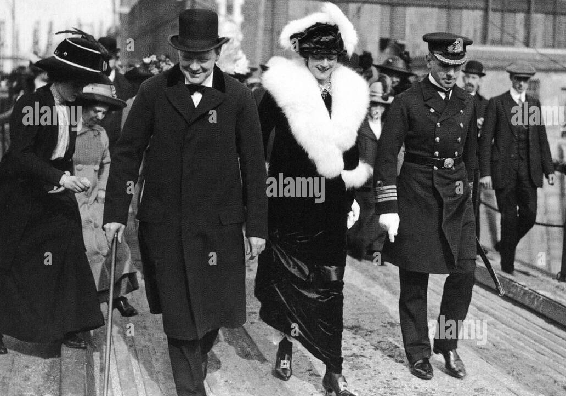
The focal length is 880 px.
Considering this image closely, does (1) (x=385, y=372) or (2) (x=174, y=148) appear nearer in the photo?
(2) (x=174, y=148)

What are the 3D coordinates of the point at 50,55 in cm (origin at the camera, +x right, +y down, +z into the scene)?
(-151, -92, 574)

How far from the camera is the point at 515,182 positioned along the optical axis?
28.7ft

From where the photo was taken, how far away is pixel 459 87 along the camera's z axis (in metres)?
5.61

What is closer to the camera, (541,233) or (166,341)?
(166,341)

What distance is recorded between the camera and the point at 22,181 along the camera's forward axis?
5.62 meters

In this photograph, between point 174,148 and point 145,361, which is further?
point 145,361

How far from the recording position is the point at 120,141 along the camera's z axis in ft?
15.3

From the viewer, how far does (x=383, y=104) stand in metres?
8.39

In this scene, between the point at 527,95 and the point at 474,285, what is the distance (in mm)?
2060

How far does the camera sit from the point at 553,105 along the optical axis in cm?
2455

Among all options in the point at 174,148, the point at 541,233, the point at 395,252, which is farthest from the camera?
the point at 541,233

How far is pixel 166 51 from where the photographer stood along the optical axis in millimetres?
34204

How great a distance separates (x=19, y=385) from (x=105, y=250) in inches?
51.9

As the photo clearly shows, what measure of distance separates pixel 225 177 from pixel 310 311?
104 centimetres

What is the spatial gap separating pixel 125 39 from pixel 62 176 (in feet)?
173

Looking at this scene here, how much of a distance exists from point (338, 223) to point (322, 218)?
0.11 metres

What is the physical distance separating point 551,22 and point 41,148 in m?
24.9

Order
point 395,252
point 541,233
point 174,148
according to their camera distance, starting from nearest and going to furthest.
point 174,148, point 395,252, point 541,233

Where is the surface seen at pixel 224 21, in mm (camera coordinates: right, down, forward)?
(-1099, -3304, 16484)

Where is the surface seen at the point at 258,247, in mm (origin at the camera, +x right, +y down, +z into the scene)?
(-132, 268, 4768)

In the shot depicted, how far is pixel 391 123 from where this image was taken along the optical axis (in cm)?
548

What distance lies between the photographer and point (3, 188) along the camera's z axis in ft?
18.6
